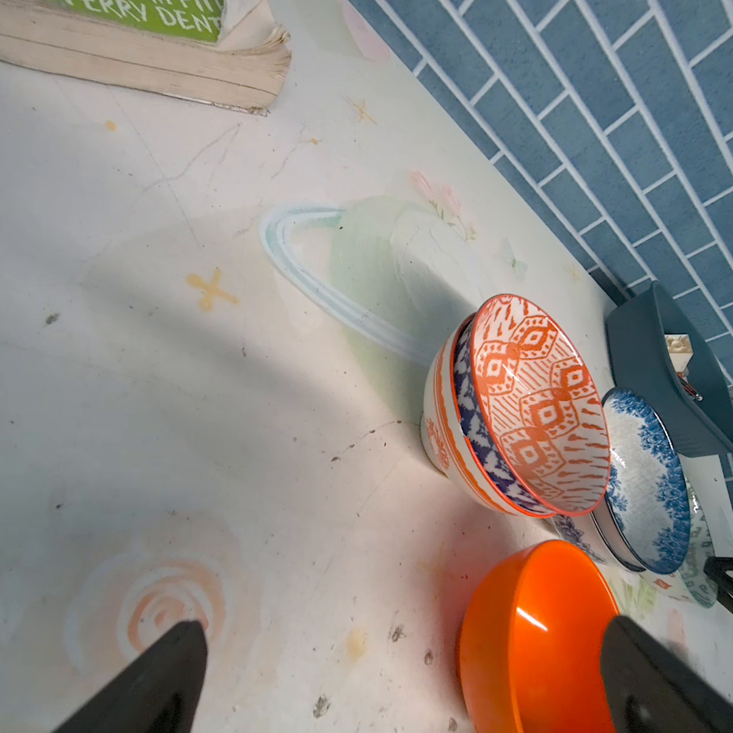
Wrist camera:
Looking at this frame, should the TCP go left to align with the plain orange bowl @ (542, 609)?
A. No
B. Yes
A.
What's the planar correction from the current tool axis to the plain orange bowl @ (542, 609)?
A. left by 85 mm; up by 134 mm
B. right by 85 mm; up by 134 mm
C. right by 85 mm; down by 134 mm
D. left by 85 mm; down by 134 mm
C.
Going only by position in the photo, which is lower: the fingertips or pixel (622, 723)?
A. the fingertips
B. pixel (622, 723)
B.
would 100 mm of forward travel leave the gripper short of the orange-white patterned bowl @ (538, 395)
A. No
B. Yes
B.
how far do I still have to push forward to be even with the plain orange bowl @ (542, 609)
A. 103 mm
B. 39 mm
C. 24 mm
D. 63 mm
A.
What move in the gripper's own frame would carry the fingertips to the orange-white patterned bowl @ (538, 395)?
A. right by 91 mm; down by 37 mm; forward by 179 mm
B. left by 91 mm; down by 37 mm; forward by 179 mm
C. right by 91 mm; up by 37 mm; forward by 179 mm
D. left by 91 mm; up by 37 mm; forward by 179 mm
A.
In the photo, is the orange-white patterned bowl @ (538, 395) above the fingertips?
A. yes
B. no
A.
